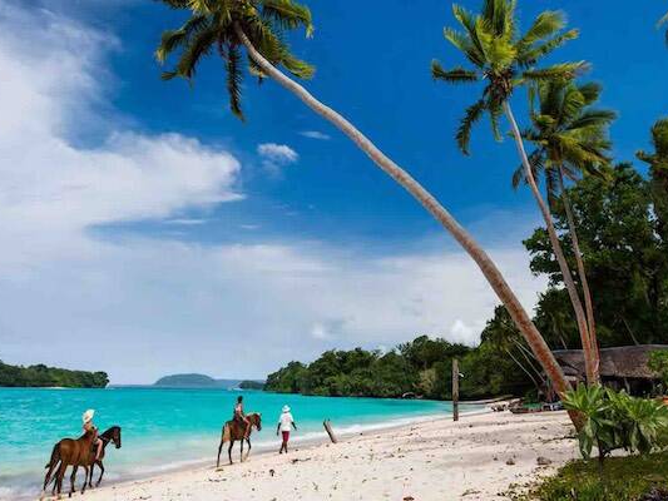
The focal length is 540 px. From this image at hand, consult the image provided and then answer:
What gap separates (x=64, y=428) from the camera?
37.0 meters

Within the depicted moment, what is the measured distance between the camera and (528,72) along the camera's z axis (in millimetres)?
17604

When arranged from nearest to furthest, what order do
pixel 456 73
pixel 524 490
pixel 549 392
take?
pixel 524 490
pixel 456 73
pixel 549 392

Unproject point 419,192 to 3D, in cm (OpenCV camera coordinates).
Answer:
(180, -123, 1144)

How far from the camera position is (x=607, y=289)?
125ft

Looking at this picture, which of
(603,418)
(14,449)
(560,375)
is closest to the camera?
(603,418)

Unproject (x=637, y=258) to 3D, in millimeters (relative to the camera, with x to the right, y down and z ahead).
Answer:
(20059, 539, 35851)

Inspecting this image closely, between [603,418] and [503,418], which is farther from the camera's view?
[503,418]

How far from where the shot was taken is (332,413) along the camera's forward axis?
5516 cm

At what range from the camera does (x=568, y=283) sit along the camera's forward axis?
1847 cm

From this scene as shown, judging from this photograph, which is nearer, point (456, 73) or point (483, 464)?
point (483, 464)

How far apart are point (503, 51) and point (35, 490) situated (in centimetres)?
1786

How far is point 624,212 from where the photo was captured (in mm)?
36074

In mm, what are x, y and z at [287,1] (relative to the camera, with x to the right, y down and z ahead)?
(-1179, -6338, 13867)

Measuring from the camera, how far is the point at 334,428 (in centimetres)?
3588

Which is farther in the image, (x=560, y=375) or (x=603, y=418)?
(x=560, y=375)

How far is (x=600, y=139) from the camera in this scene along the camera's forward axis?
22.1m

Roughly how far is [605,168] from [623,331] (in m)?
23.4

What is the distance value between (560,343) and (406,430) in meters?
25.1

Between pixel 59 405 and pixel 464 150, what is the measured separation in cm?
7031

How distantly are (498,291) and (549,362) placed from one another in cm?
176

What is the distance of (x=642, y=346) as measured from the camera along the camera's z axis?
106 feet

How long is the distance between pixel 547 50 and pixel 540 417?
16.7m
